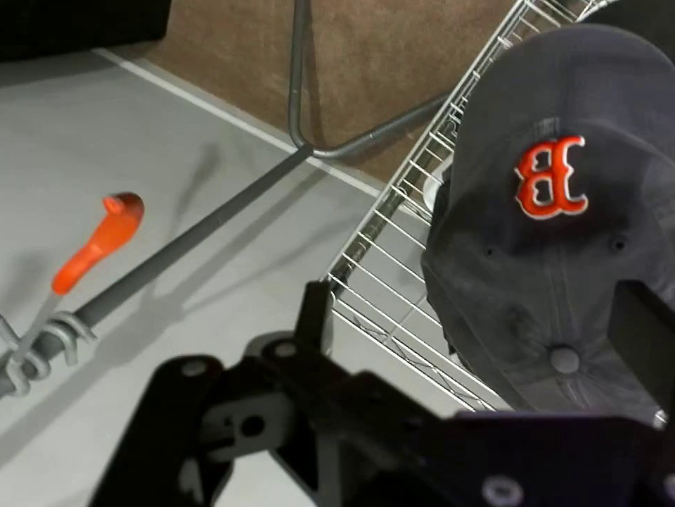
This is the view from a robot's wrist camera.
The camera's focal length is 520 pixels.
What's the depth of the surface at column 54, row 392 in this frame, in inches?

That's 28.4 inches.

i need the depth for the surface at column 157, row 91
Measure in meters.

Roughly 1.494 meters from the viewpoint.

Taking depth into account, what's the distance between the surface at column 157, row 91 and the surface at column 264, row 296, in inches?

My estimate is 32.1 inches.

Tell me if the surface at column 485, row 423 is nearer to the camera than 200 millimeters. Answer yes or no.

yes

